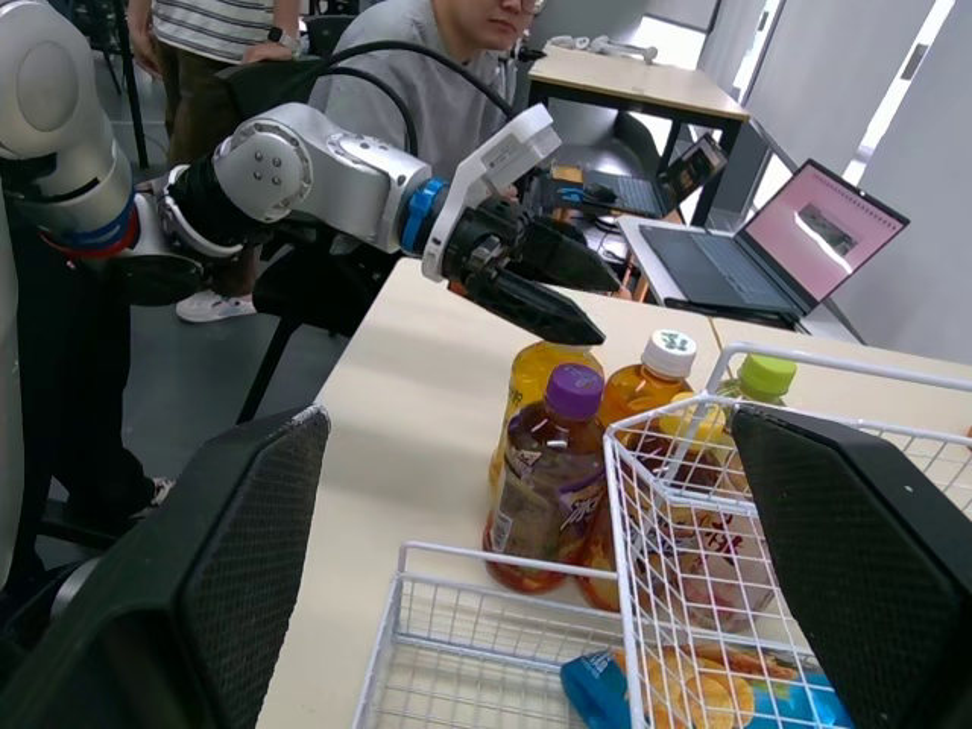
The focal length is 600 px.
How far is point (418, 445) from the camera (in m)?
0.461
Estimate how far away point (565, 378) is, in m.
0.302
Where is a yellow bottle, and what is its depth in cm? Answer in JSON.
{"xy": [538, 360], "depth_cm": 35.4}
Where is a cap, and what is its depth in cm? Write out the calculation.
Pixel: (574, 388)
Edge pixels: (547, 384), (600, 397)
Size in pixels = sqrt((600 - 547)**2 + (397 - 384)**2) = 55 px
Physical size ~ 2.8 cm
Distance = focal length * physical size / size in pixels = 600 * 2.8 / 55 = 30.5 cm
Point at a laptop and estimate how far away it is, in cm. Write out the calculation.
Pixel: (822, 228)
Edge pixels: (681, 288), (887, 207)
Size in pixels = sqrt((887 - 681)**2 + (288 - 207)**2) = 221 px
Physical size ~ 33.9 cm
Distance = focal length * physical size / size in pixels = 600 * 33.9 / 221 = 92.0 cm
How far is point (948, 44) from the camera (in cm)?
100.0
